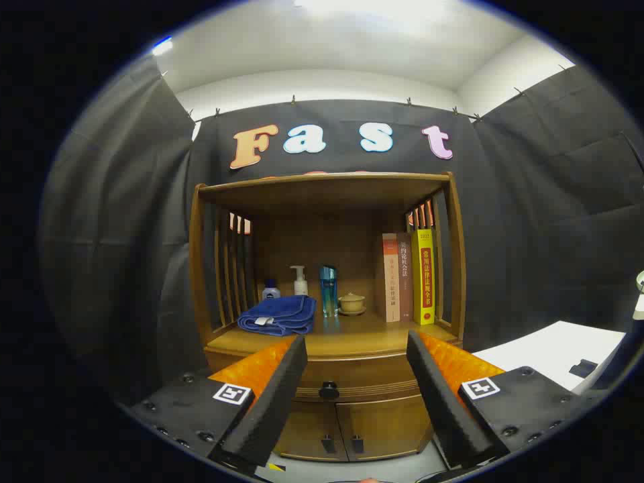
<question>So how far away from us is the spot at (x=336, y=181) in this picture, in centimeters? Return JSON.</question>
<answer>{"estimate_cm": 47.3}</answer>
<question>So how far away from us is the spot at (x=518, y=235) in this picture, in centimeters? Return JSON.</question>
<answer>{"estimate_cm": 102.5}</answer>
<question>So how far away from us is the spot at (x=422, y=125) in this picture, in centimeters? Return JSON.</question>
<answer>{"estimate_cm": 126.0}</answer>
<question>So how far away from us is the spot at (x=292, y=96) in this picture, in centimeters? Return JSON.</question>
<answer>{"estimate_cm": 137.6}</answer>
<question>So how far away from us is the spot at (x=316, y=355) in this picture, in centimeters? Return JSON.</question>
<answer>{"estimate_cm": 40.4}</answer>
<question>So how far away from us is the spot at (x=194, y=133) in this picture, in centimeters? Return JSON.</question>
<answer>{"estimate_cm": 129.8}</answer>
